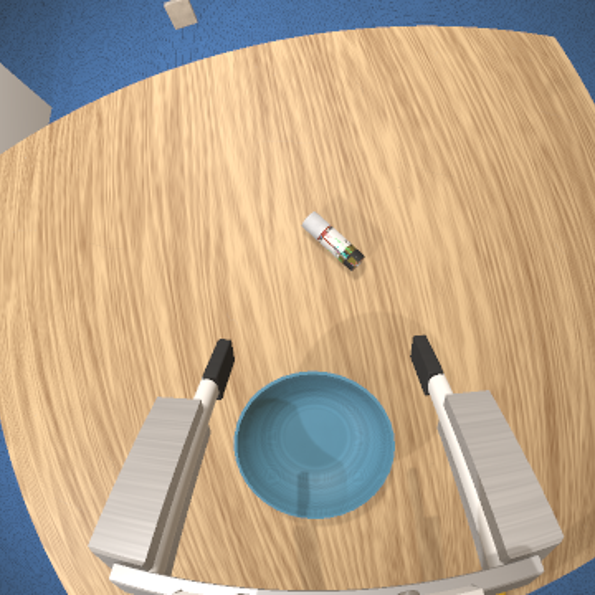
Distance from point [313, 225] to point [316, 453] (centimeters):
23.6
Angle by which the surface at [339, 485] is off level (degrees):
45
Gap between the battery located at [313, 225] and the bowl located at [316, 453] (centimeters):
10.5
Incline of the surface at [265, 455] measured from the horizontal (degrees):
43
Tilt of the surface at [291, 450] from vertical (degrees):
88
